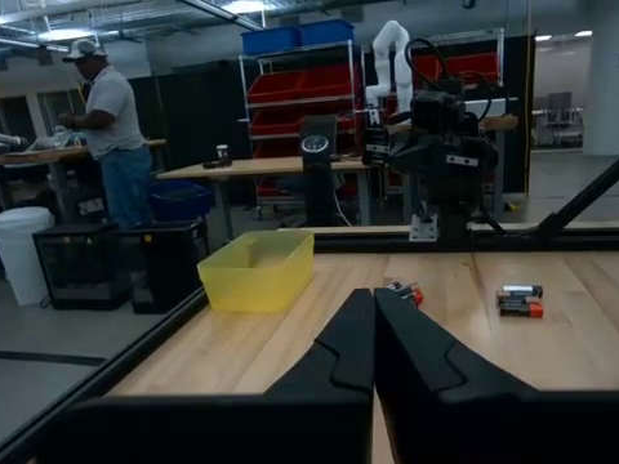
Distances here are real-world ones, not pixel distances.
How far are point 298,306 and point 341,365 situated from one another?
20.55 inches

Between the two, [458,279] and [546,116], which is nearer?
[458,279]

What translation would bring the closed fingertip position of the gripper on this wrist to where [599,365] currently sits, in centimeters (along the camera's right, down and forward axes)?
(25.9, 10.8, 26.8)

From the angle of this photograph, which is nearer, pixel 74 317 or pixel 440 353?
pixel 440 353

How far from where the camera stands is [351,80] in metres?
3.935

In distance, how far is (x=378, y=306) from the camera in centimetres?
9.2

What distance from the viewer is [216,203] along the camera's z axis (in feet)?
13.406

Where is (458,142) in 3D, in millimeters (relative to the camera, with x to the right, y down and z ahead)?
(202, -121, 552)

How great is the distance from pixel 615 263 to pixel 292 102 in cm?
385.5

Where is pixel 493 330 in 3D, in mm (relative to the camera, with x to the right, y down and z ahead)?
(210, 112, 460)

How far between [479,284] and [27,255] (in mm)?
3113

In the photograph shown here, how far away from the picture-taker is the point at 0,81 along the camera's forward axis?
5.050 m

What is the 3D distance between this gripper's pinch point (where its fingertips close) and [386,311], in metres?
0.020

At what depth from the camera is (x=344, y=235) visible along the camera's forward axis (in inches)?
32.71

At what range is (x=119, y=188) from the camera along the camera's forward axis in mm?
2871

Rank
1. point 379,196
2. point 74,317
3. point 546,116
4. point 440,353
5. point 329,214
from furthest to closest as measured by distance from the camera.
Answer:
point 546,116 > point 379,196 > point 74,317 > point 329,214 > point 440,353

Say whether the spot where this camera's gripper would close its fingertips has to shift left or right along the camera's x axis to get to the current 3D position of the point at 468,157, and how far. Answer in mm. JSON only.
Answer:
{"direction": "right", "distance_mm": 195}

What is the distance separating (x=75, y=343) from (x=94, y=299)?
49.9 cm

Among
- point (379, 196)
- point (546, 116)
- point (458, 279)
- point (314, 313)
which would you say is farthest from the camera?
point (546, 116)

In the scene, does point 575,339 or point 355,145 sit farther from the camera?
point 355,145

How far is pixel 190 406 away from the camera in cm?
3.6

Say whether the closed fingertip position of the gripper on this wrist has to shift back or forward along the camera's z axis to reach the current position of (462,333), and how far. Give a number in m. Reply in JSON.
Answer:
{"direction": "forward", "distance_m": 0.353}

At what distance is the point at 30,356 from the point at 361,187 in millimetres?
2360

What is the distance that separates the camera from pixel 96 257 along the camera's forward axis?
2703mm

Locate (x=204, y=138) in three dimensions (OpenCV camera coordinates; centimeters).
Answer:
(-112.2, -100.7, 459.4)

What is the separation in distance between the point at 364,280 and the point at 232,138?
4.149 meters

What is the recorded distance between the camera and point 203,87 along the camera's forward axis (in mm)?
4567
